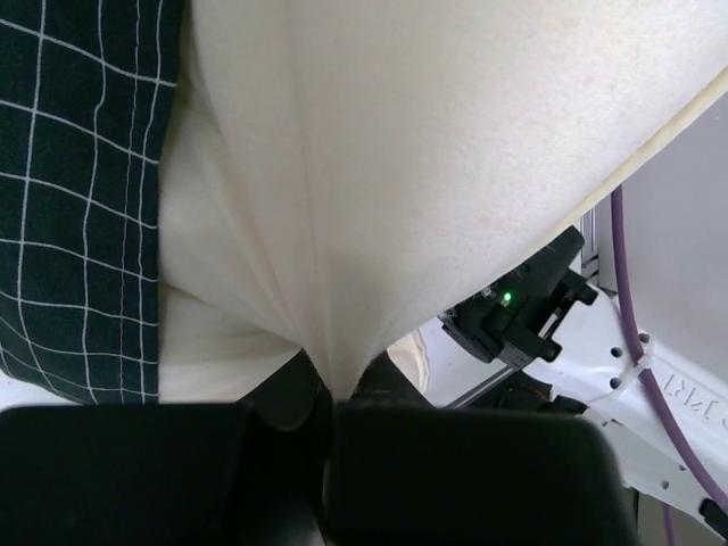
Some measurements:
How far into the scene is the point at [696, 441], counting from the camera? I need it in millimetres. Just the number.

257

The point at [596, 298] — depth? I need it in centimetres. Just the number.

28.8

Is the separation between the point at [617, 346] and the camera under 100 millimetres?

nope

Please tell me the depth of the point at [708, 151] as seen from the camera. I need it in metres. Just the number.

0.562

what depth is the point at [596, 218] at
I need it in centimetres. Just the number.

71.1

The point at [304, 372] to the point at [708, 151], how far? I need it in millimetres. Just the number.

678

